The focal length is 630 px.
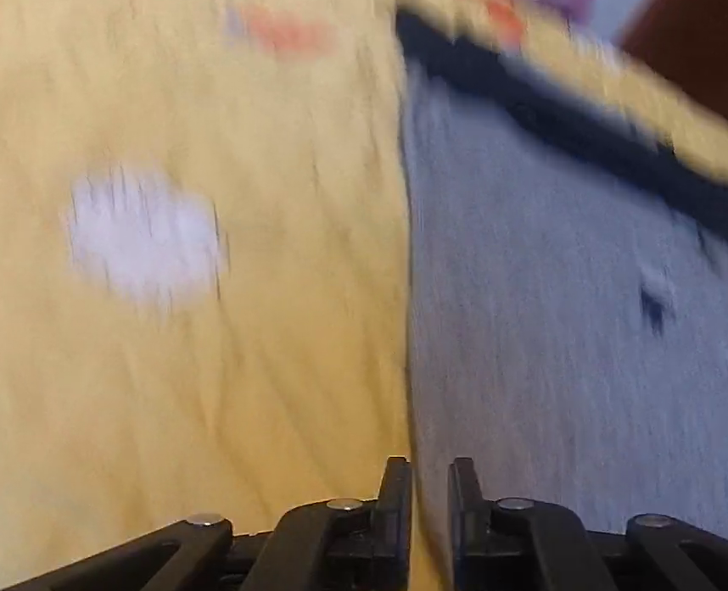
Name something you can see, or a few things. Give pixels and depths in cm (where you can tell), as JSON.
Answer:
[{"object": "grey garment", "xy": [607, 350], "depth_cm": 32.6}, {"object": "dark navy band", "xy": [591, 120]}, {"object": "yellow bedsheet", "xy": [13, 350], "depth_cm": 18.4}]

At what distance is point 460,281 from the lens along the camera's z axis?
0.310 m

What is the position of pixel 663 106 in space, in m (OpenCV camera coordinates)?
(0.411, -0.270, 0.787)

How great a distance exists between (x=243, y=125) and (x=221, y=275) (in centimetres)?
11.1

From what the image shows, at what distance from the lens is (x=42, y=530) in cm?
15.0

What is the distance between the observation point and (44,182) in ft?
0.779

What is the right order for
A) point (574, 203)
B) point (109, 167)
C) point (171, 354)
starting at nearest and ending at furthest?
point (171, 354) → point (109, 167) → point (574, 203)

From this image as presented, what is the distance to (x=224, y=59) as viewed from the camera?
0.360 metres

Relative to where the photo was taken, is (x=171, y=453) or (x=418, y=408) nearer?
(x=171, y=453)

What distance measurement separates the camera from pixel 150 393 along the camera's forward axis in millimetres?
198

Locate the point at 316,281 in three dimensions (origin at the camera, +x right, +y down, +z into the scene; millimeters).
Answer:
(-20, -6, 268)

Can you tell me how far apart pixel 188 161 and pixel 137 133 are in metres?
0.030

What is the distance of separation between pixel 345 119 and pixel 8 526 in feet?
0.960

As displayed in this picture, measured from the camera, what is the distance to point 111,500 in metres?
0.168

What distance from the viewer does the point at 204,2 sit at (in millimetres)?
407

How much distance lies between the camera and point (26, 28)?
0.301m

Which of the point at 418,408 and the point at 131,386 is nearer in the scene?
the point at 131,386

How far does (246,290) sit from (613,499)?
0.587 ft
